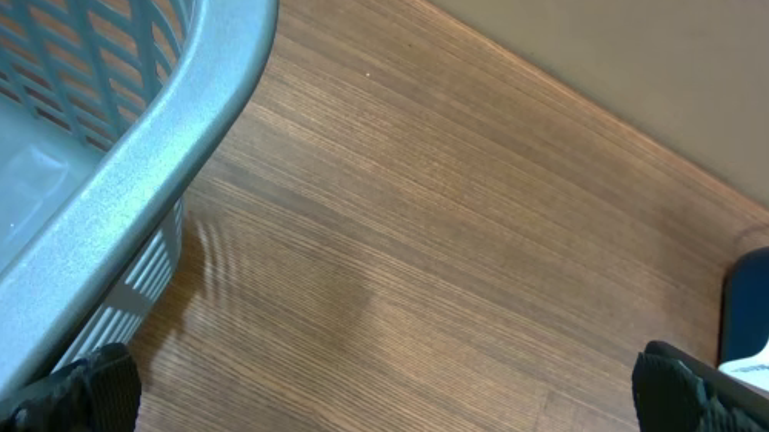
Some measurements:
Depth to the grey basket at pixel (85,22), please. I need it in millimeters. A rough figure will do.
It's about 209 millimetres away.
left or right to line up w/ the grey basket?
I'm going with left.
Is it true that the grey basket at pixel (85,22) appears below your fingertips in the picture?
No.
